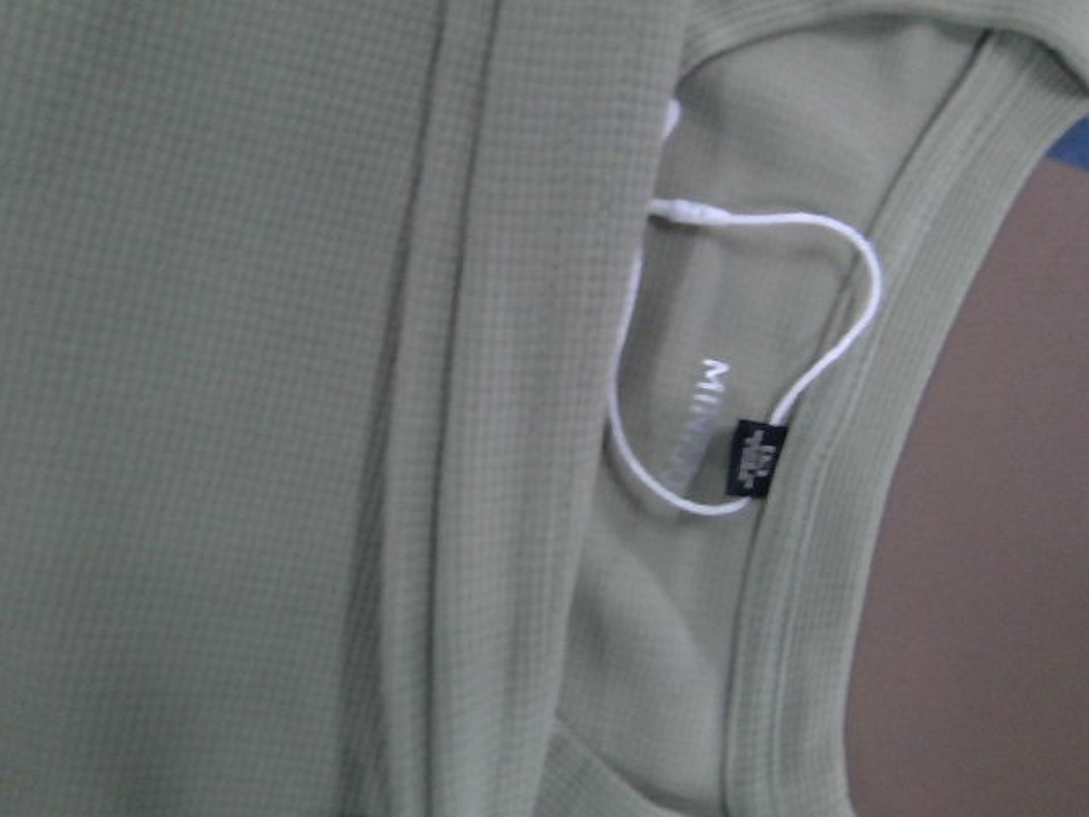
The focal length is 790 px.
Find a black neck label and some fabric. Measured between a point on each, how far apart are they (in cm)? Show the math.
Black neck label: at (758, 441), depth ≈ 15.0 cm
Fabric: at (334, 562), depth ≈ 13.7 cm
Difference across the image ≈ 8.0 cm
Depth difference = 15.0 - 13.7 = 1.3 cm
Distance = √(difference across the image² + depth difference²) = √(8.0² + 1.3²) = 8.1 cm
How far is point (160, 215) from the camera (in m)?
0.13
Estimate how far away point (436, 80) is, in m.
0.13
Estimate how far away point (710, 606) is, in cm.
15.4
